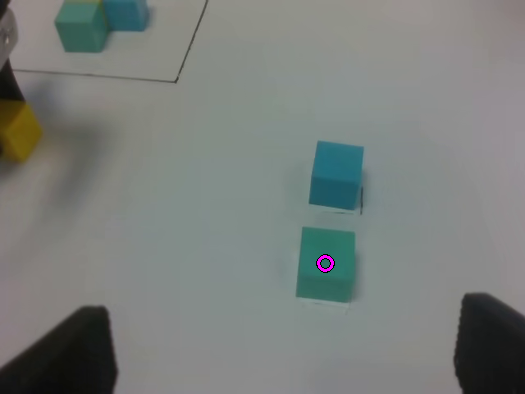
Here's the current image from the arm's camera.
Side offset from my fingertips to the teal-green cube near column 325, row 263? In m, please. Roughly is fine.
right 0.05 m
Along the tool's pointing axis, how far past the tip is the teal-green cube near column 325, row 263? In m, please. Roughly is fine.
0.21 m
